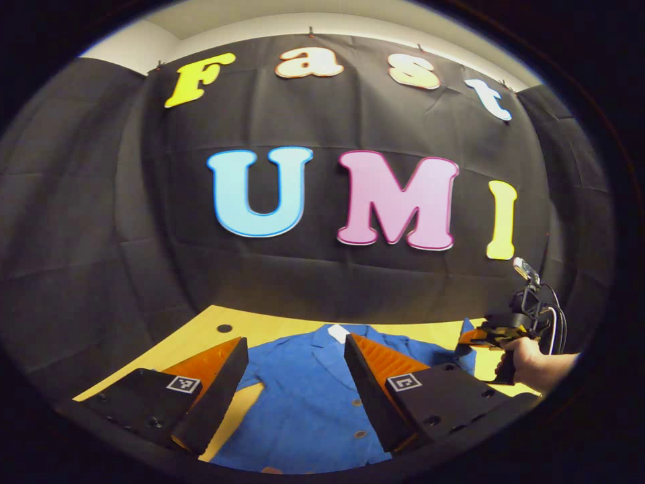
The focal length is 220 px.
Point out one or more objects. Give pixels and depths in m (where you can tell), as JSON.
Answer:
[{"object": "white tag", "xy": [338, 333], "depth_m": 0.613}, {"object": "blue shirt", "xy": [300, 396], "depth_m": 0.340}, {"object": "booth wall", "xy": [133, 235], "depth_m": 0.607}, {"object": "small square black-and-white code marker", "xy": [183, 385]}]

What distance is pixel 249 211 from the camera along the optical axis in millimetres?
619

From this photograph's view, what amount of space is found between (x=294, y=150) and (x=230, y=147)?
0.692ft

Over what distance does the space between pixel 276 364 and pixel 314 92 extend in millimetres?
869

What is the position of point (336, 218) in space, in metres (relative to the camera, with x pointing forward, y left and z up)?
(0.615, -0.043, 0.078)

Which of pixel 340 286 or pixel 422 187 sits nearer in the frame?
pixel 422 187

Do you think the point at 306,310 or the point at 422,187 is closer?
the point at 422,187

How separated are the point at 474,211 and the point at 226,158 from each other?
2.637 ft

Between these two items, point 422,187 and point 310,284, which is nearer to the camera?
point 422,187

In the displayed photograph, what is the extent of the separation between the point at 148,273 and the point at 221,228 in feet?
1.39

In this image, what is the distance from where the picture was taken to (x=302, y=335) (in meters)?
0.58

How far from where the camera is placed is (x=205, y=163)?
1.926ft

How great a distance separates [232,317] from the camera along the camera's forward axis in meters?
0.66

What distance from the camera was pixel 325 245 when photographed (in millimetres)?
638

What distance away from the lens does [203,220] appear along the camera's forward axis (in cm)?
64.0

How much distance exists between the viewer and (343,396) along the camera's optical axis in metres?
0.34

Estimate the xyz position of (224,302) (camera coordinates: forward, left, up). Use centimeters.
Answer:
(73.3, 37.4, -26.7)

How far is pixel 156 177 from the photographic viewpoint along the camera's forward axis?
606 mm
